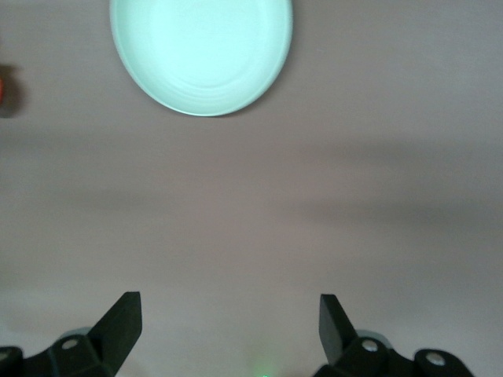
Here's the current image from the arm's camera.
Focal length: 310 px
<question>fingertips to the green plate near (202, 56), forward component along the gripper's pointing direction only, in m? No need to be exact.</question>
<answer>Approx. 0.28 meters.</answer>
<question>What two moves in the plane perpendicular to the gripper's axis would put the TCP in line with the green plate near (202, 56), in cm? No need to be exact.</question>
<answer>Left by 6 centimeters and up by 21 centimeters.</answer>
